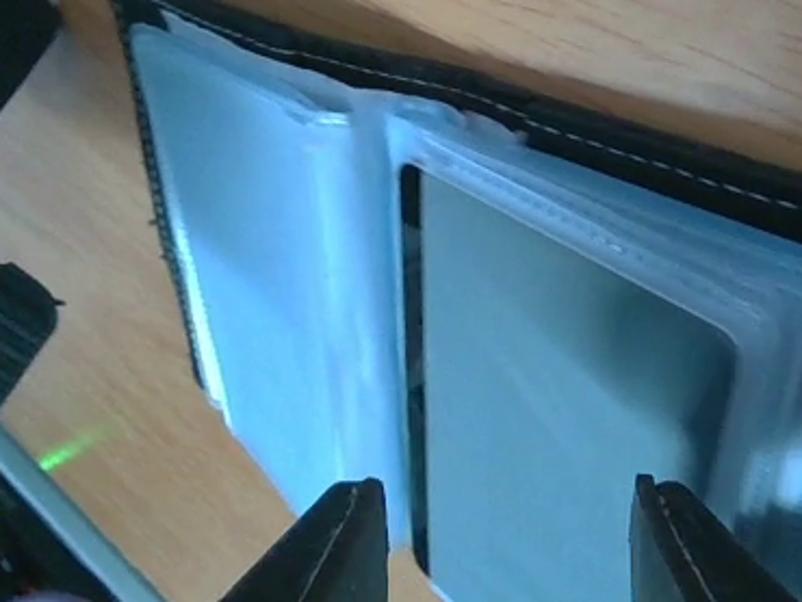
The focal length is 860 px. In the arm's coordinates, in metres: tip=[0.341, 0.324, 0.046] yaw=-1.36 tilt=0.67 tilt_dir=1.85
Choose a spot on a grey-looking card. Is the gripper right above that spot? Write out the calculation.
Grey-looking card: pixel (553, 425)
Spot straight below the gripper: (597, 437)
Offset right in the image: about -0.007 m
Offset up in the image: about -0.003 m
Image right, in the arm's axes = (cos(yaw), sin(yaw)) = (cos(-1.36), sin(-1.36)) = (0.209, -0.978)
Image up, in the arm's axes = (-sin(yaw), cos(yaw)) = (0.978, 0.209)
Move = offset right * image right + offset up * image up = -0.007 * (0.209, -0.978) + (-0.003) * (0.978, 0.209) = (-0.004, 0.006) m
Goal = tip + move = (0.341, 0.324) + (-0.004, 0.006) = (0.337, 0.330) m
Distance to move = sqrt((-0.004)^2 + 0.006^2) = 0.007 m
Lined up (within 0.02 m)? 0.007 < 0.02, so yes
